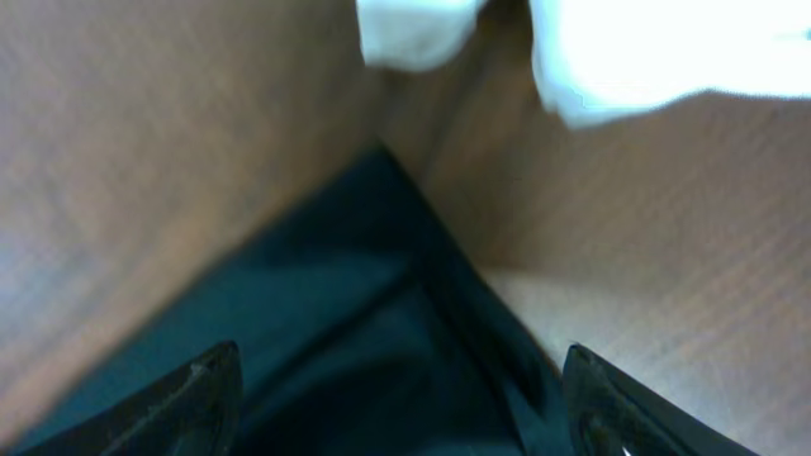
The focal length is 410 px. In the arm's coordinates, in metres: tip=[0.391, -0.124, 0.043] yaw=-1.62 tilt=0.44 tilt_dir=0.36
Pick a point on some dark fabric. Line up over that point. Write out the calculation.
Dark fabric: at (395, 367)
Where the gripper would land: (429, 320)
Error right in the image: about -0.012 m
Error up in the image: about -0.019 m
Image right, in the arm's axes = (cos(yaw), sin(yaw)) = (cos(-1.62), sin(-1.62)) = (-0.049, -0.999)
Image up, in the arm's axes = (-sin(yaw), cos(yaw)) = (0.999, -0.049)
Move = error right * image right + error up * image up = -0.012 * (-0.049, -0.999) + (-0.019) * (0.999, -0.049) = (-0.018, 0.013) m
Goal = tip + move = (0.391, -0.124) + (-0.018, 0.013) = (0.373, -0.111) m
Distance to move = sqrt((-0.018)^2 + 0.013^2) = 0.022 m
Lined up already (within 0.02 m)? 0.022 >= 0.02, so no
